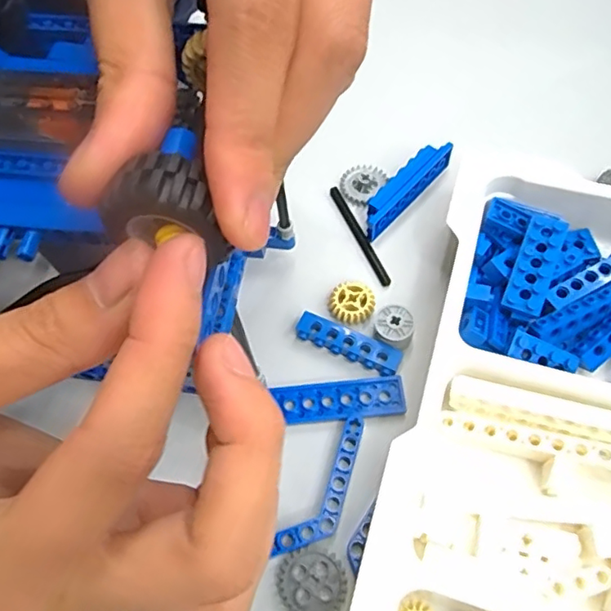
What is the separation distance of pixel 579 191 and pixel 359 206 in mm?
100

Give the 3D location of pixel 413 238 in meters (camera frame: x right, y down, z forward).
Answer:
(0.053, -0.032, 0.276)

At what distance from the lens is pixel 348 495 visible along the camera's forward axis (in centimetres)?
22.2

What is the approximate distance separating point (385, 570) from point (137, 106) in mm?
156

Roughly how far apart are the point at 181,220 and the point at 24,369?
47 mm

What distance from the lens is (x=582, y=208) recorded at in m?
0.25

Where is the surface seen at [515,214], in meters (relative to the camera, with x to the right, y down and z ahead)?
(0.095, -0.041, 0.258)

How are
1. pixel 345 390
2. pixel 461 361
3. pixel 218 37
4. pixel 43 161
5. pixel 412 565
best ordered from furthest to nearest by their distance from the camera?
pixel 345 390, pixel 461 361, pixel 412 565, pixel 43 161, pixel 218 37

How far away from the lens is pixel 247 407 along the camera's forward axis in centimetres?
12.0

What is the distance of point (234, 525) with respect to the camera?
4.55 inches

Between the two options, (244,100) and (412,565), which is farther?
(412,565)

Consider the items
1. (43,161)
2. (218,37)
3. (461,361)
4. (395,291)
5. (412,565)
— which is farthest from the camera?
(395,291)

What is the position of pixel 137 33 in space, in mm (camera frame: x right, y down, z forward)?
(-36, -58, 120)

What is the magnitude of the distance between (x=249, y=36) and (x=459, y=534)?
18.0 centimetres

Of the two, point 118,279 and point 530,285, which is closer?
point 118,279

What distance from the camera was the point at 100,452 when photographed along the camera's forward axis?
0.360 feet

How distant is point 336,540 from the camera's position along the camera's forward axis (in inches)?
8.39

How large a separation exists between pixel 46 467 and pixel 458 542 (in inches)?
5.96

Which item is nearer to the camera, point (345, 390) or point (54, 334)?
point (54, 334)

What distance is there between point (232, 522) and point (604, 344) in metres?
0.18

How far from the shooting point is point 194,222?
0.12 meters

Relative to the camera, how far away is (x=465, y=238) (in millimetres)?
239

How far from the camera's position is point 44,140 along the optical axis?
160 millimetres
